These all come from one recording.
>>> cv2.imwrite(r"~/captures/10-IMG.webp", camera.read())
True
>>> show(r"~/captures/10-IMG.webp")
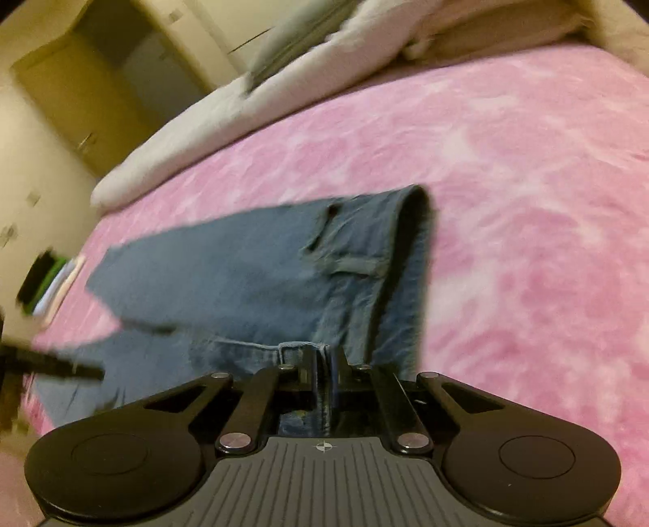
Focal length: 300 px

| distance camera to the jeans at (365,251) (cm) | 22.9 |
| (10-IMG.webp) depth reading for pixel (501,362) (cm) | 15.5 |
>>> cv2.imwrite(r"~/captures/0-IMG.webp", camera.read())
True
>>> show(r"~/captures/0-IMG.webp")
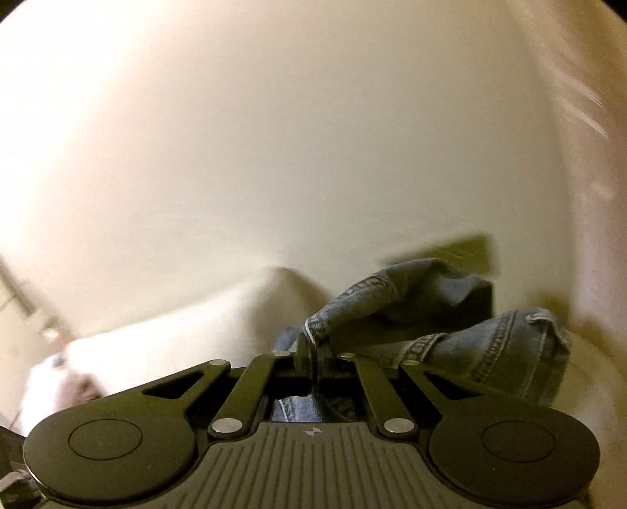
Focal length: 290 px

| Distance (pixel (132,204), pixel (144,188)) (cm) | 6.2 |
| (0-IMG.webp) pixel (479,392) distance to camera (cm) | 6.4 |
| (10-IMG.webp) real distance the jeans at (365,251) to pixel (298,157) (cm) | 30.9 |
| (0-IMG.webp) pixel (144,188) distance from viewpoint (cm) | 52.1 |
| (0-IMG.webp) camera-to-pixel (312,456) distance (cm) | 4.9 |
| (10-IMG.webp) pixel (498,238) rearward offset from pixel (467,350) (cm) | 3.9 |
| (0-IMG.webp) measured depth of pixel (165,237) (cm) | 58.5 |
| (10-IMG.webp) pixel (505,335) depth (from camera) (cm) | 16.4 |
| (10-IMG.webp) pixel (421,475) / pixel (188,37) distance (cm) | 242.9 |
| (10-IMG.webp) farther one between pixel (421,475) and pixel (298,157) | pixel (298,157) |
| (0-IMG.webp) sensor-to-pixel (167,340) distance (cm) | 58.4 |
